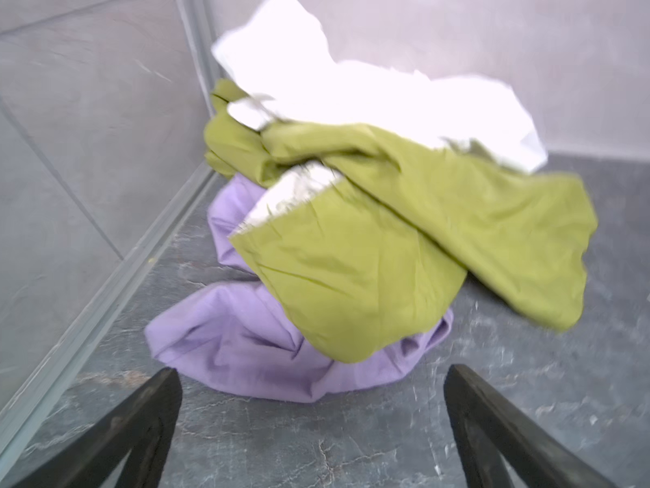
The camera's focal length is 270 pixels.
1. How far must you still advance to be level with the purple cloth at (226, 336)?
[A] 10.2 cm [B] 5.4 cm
[A] 10.2 cm
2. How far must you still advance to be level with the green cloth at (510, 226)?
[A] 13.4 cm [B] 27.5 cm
[A] 13.4 cm
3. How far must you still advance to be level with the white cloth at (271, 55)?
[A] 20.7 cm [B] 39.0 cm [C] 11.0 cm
[A] 20.7 cm
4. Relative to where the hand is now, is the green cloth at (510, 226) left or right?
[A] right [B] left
[A] right
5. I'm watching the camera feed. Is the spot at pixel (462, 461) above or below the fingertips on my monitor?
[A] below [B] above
[A] below
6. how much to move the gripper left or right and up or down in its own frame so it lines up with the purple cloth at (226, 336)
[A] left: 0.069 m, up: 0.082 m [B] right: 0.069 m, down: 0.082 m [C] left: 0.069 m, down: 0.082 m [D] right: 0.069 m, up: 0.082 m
[C] left: 0.069 m, down: 0.082 m
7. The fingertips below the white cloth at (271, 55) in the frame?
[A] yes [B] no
[A] yes
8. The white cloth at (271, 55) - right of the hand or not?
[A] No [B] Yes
[A] No
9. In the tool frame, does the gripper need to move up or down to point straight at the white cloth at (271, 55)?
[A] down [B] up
[B] up
